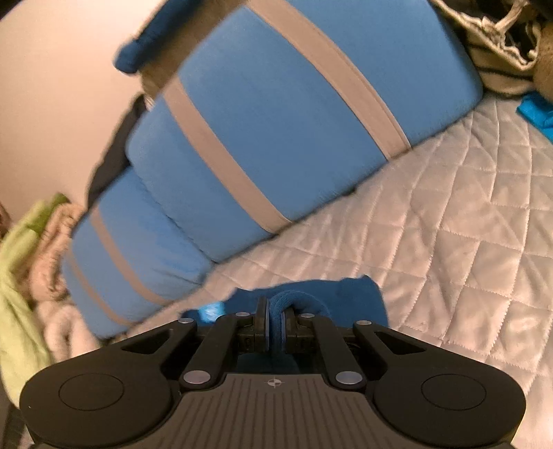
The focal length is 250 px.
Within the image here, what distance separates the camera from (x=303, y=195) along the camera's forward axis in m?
0.372

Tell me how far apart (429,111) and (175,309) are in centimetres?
63.2

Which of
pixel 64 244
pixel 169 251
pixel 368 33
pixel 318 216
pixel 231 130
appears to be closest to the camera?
pixel 368 33

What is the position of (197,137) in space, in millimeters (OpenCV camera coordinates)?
(-118, -160, 365)

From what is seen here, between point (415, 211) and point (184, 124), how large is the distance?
1.137 ft

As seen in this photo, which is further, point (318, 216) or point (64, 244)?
point (64, 244)

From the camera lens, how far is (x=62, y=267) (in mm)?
651

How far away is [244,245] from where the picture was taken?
0.462m

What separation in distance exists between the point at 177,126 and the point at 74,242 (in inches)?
19.95

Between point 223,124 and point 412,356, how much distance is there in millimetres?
365

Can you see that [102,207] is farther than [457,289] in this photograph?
Yes

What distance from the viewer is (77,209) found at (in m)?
0.892

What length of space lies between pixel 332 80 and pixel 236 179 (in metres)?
0.200

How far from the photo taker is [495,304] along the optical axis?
0.447 feet

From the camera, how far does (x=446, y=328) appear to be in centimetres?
16.0

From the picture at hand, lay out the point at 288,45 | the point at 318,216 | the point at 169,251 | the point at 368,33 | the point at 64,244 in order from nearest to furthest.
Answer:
1. the point at 368,33
2. the point at 288,45
3. the point at 318,216
4. the point at 169,251
5. the point at 64,244

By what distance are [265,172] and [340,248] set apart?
0.152 metres

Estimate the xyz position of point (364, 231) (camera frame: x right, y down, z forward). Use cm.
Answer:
(10.2, -1.3, 28.3)

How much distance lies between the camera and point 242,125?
0.336m

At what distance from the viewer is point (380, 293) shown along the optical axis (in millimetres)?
211

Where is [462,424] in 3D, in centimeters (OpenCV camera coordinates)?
(3.9, 3.8, 3.3)

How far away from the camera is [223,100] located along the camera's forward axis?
326 millimetres

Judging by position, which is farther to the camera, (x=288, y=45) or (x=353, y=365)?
(x=288, y=45)
